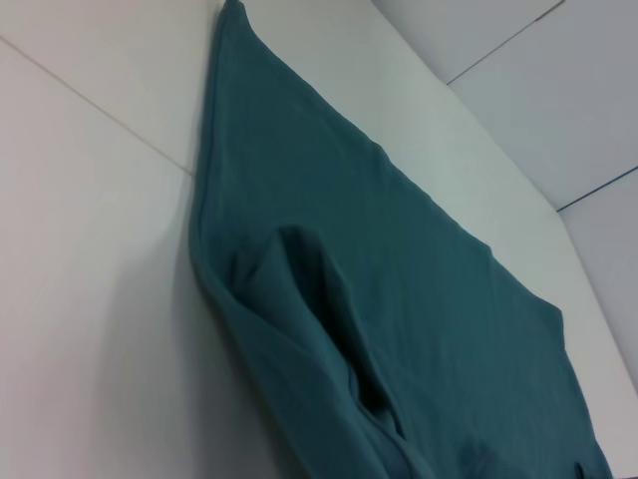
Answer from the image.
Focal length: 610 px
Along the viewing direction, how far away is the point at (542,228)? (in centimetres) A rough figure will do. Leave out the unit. 99
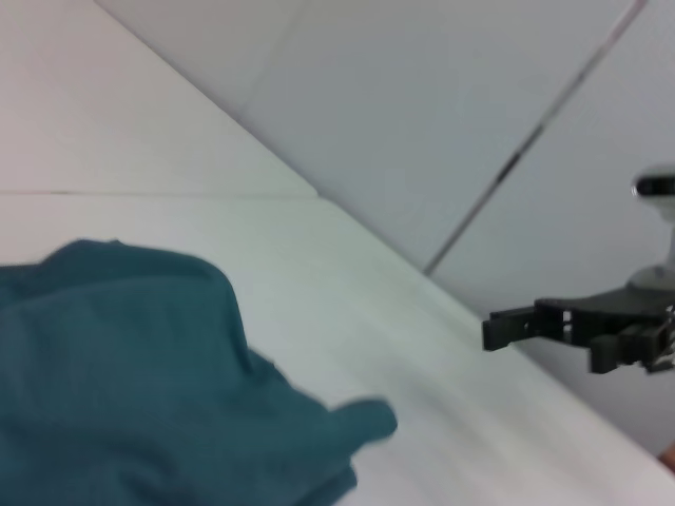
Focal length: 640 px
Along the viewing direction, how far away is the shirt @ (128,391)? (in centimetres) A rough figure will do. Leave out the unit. 29
